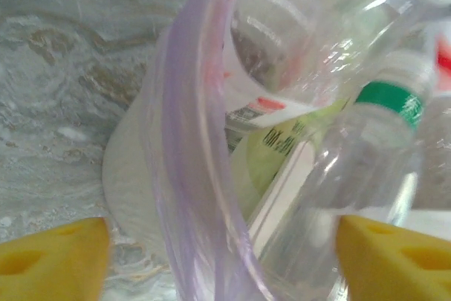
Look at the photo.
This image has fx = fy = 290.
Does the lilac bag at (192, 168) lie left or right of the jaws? Left, as far as I can tell.
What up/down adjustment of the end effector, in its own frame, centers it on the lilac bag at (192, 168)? 0.4in up.
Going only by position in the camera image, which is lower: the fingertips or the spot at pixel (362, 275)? In the camera image, the spot at pixel (362, 275) appears lower than the fingertips.
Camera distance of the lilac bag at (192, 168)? Around 4.3in.
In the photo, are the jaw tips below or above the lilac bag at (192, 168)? In the photo, the jaw tips are below the lilac bag at (192, 168).
